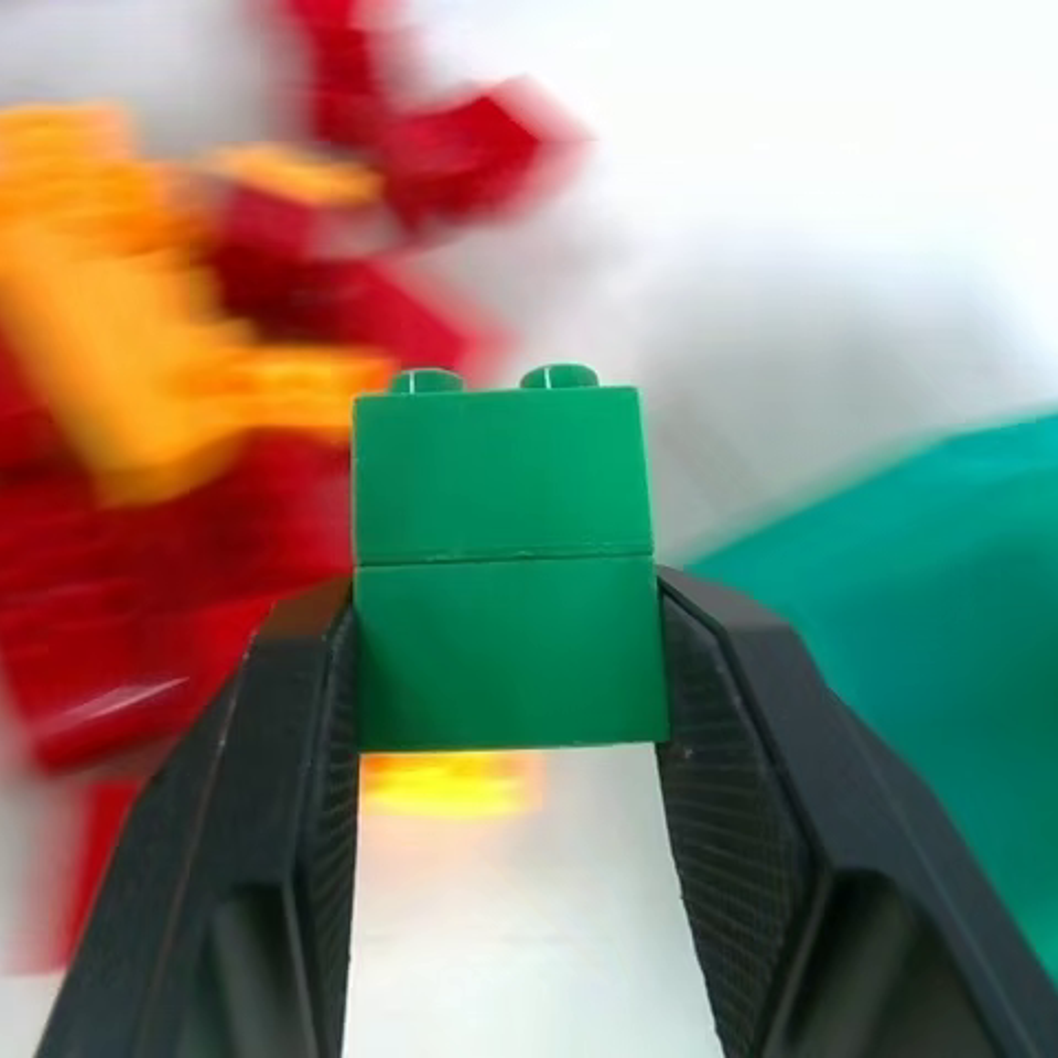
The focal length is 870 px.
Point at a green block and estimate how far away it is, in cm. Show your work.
Pixel: (538, 651)
Endpoints: (507, 563), (514, 748)
Size in the image = sqrt((514 - 507)^2 + (748 - 563)^2) = 185 px
Real size ≈ 1.8 cm
Depth = focal length * real size / size in the image = 870 * 1.8 / 185 = 8.5 cm
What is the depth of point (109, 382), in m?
0.172
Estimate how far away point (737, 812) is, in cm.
6.7
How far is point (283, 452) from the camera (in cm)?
18.0
